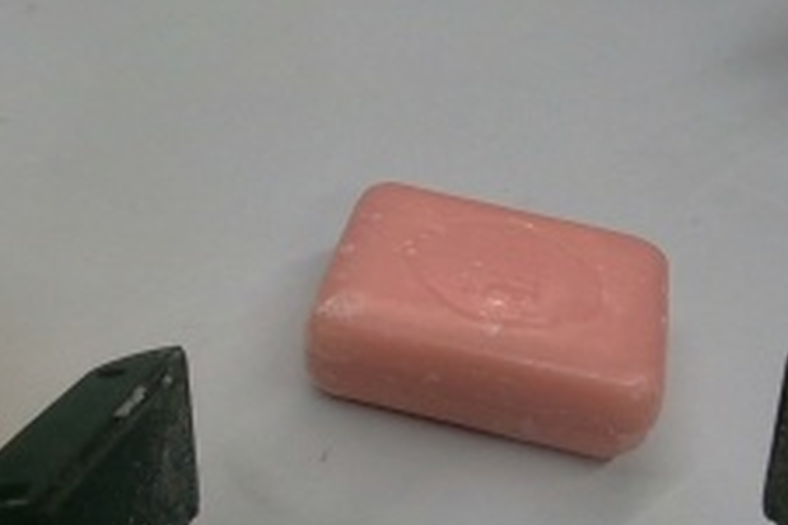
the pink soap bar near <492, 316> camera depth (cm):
16.1
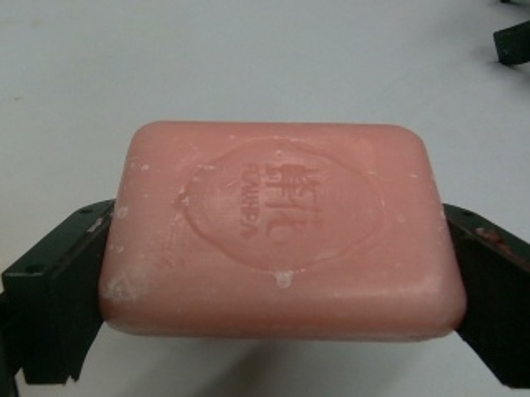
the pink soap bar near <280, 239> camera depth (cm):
7.4
